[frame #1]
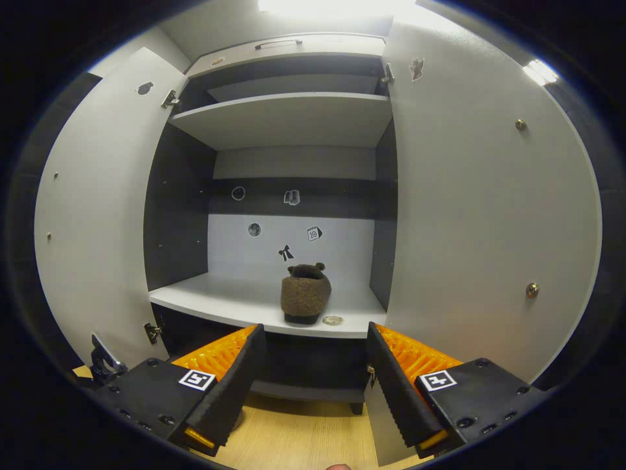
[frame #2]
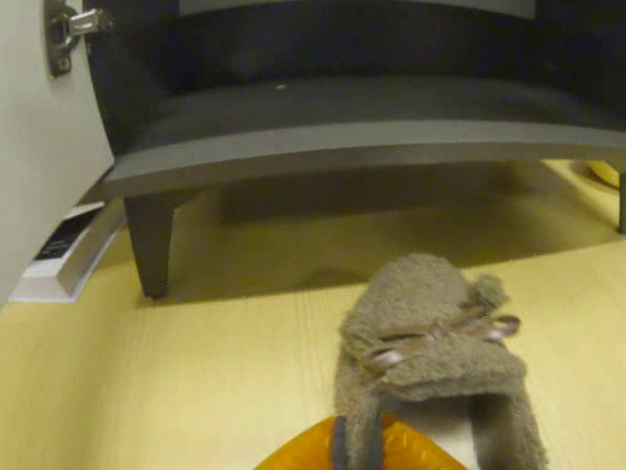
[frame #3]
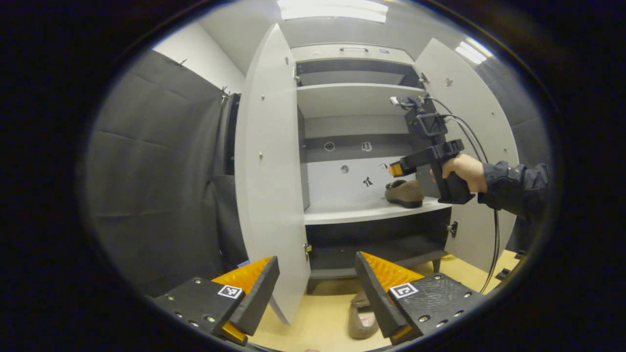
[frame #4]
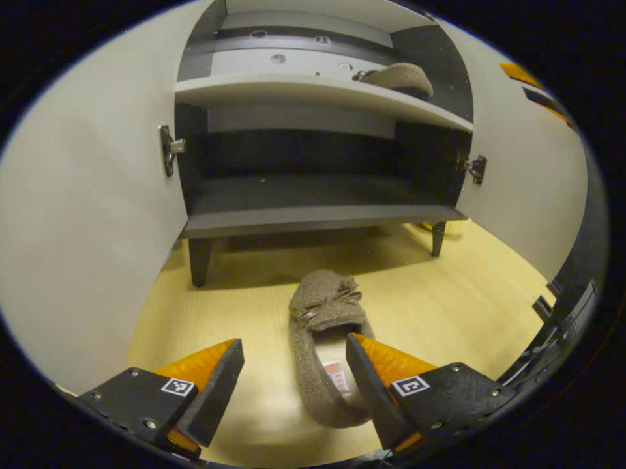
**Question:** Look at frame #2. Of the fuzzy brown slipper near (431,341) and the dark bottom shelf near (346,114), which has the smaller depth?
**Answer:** the fuzzy brown slipper

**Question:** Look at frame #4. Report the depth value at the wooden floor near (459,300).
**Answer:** 12.1 inches

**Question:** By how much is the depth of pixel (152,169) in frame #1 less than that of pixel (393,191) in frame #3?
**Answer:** 5.4 inches

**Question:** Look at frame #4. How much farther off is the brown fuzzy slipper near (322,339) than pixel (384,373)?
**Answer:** 5.9 inches

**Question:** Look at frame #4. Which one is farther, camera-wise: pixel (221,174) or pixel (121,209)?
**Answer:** pixel (221,174)

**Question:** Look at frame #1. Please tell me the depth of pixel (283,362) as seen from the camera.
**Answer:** 16.5 inches

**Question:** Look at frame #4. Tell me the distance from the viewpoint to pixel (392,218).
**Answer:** 11.6 inches

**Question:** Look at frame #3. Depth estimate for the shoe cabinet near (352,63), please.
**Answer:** 18.7 inches

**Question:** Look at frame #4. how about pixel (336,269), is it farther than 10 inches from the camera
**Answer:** yep

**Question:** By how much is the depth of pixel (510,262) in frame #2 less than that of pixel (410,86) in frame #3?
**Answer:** 7.8 inches

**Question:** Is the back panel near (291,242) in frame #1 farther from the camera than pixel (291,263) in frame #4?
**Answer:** yep

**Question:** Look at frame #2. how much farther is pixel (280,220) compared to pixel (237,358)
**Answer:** 5.1 inches

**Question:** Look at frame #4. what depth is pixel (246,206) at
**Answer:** 11.5 inches

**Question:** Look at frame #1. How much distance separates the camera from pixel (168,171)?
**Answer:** 15.7 inches

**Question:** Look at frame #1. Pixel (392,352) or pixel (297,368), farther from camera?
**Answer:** pixel (297,368)

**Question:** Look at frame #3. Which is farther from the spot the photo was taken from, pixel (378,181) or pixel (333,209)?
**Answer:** pixel (378,181)

